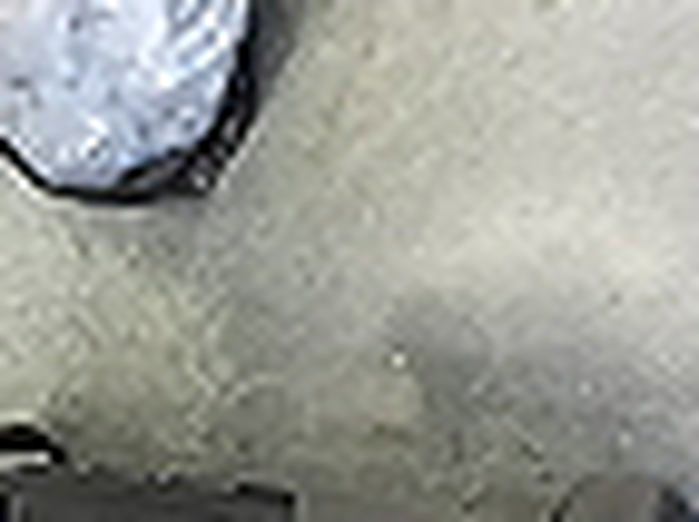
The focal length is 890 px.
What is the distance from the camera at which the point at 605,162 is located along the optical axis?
0.629 meters

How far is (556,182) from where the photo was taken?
0.644 m

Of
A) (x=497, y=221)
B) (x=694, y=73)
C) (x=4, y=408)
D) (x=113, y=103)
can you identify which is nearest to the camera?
(x=694, y=73)

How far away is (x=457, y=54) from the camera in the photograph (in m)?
0.681

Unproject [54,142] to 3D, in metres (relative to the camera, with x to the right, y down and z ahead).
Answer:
(-0.229, -0.092, 0.680)

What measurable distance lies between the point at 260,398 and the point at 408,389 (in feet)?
0.460

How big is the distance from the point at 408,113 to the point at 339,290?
0.492 ft

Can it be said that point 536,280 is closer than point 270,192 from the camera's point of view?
Yes

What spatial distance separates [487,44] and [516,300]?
0.190 m

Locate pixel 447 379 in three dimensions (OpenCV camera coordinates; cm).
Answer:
(7.4, 9.0, 67.7)

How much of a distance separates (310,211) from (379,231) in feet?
0.215

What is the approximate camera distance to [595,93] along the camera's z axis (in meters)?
0.635

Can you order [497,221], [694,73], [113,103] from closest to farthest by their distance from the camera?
1. [694,73]
2. [497,221]
3. [113,103]

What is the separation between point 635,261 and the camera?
0.616 metres

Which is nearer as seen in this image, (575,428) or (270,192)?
(575,428)

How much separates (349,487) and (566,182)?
29.1 centimetres

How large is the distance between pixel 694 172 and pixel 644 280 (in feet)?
0.252

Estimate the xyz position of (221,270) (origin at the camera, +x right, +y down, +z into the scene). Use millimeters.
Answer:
(-114, 9, 781)

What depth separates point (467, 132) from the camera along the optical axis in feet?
2.217

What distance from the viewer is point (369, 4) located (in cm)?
71.6

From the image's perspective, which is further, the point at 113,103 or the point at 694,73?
the point at 113,103

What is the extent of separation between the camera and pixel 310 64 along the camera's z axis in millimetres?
741

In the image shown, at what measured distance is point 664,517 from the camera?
51.0 centimetres
